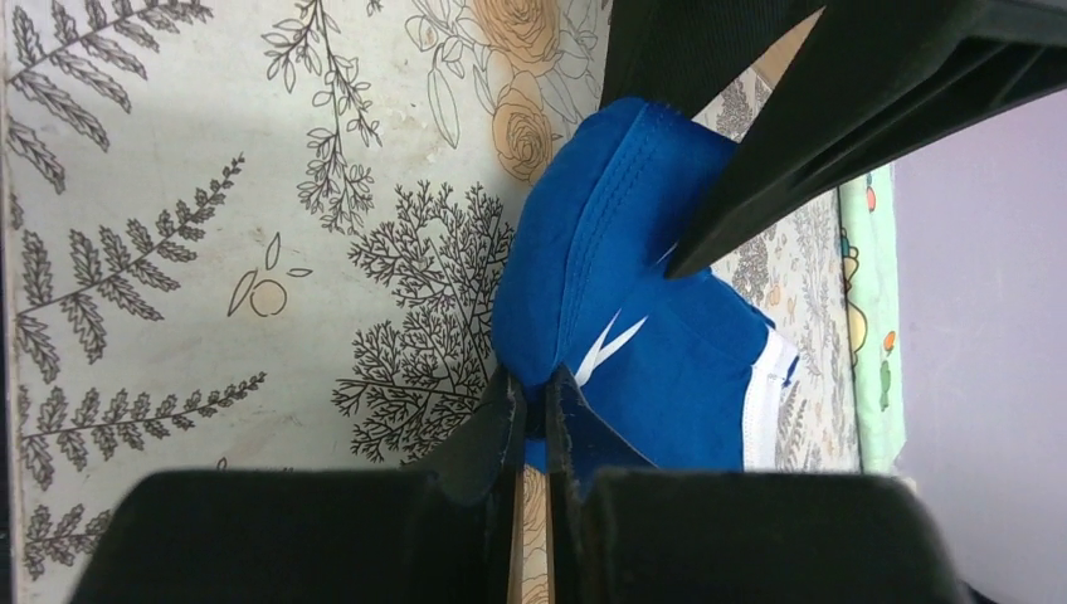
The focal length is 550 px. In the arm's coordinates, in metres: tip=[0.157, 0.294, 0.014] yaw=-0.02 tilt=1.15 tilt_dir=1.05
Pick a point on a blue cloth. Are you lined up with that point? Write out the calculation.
Blue cloth: pixel (628, 179)
Going straight down, the gripper lands at: (506, 373)
Gap right in the image: about 0.001 m
Gap up in the image: about 0.049 m
Image right, in the arm's axes = (cos(yaw), sin(yaw)) = (cos(-0.02), sin(-0.02)) = (1.000, -0.020)
Image up, in the arm's axes = (-sin(yaw), cos(yaw)) = (0.020, 1.000)
Move = gap right * image right + gap up * image up = 0.001 * (1.000, -0.020) + 0.049 * (0.020, 1.000) = (0.002, 0.049) m
Goal = tip + move = (0.157, 0.294) + (0.002, 0.049) = (0.159, 0.343) m
Distance to move = sqrt(0.002^2 + 0.049^2) = 0.049 m
Lined up (within 0.02 m)? 0.049 >= 0.02, so no
